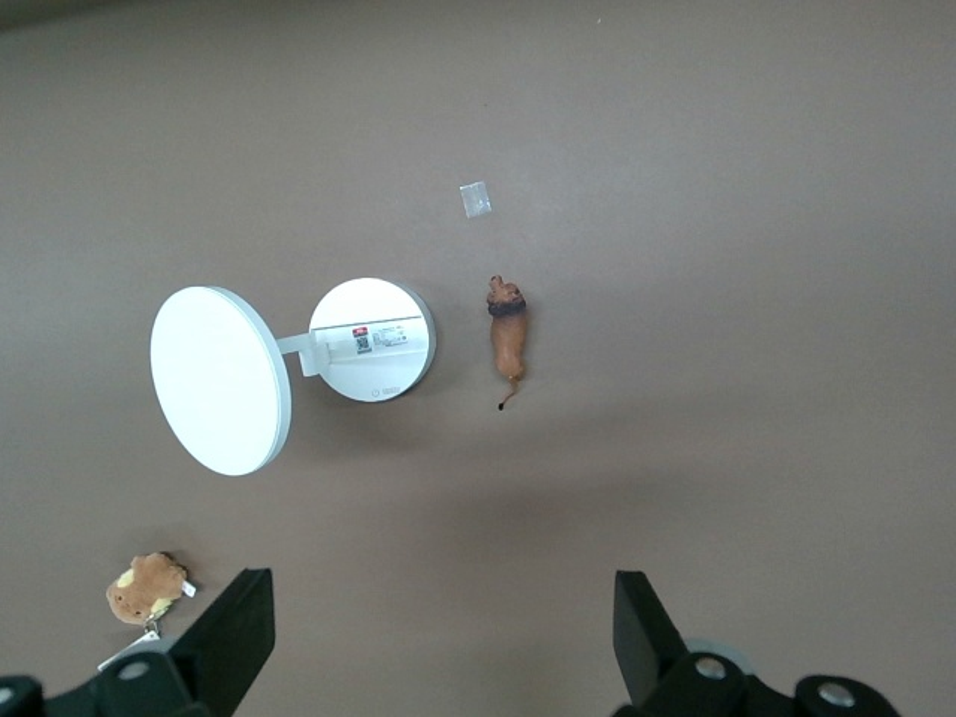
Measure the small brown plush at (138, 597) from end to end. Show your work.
Physical size ≈ 7.9 cm
Edge pixels: (120, 618), (173, 559)
Size in pixels = √((173 - 120)² + (618 - 559)²) = 79 px
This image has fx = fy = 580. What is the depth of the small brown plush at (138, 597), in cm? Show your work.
Depth = focal length · physical size / size in pixels = 580 · 7.9 / 79 = 58.0 cm
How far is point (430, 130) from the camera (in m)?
0.549
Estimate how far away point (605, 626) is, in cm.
58.8
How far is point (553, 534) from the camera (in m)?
0.582
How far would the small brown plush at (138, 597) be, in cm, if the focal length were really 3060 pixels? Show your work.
Depth = focal length · physical size / size in pixels = 3060 · 7.9 / 79 = 306.0 cm
